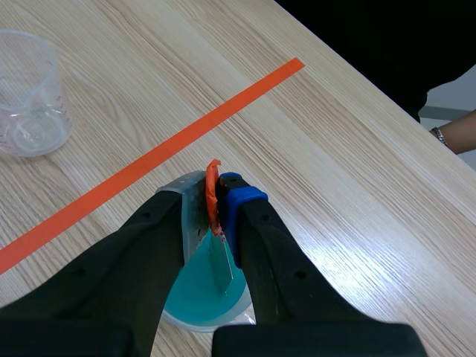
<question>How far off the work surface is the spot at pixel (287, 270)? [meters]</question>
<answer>about 0.233 m</answer>
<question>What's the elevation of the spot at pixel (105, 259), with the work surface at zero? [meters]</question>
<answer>about 0.226 m</answer>
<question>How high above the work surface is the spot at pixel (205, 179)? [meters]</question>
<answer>about 0.188 m</answer>
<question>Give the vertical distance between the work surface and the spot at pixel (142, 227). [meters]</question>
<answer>about 0.217 m</answer>
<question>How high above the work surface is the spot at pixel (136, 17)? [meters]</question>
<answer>about 0.000 m</answer>
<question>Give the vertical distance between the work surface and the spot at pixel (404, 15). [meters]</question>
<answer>about 0.027 m</answer>
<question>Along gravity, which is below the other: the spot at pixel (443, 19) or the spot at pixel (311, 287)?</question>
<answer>the spot at pixel (443, 19)</answer>
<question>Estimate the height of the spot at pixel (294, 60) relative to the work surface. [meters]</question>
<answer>about 0.000 m</answer>
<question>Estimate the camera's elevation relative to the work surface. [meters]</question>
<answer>about 0.300 m</answer>
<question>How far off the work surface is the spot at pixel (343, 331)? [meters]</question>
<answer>about 0.253 m</answer>
